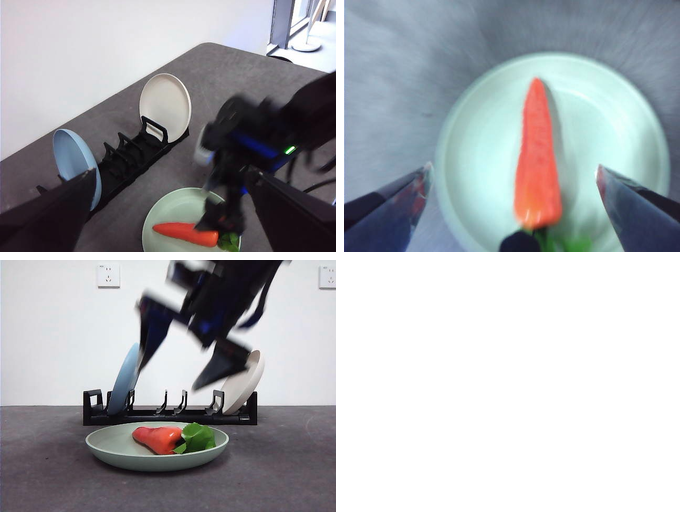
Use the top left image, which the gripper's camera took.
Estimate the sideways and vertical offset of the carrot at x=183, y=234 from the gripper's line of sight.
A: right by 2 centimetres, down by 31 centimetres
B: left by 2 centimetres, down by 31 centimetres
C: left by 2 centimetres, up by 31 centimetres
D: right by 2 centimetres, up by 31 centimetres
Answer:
A
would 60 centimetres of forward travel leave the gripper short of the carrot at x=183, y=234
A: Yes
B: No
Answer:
B
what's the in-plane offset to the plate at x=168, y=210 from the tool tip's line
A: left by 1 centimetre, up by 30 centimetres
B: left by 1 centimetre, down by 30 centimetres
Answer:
B
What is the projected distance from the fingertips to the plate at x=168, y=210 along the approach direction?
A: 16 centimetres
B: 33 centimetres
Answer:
B
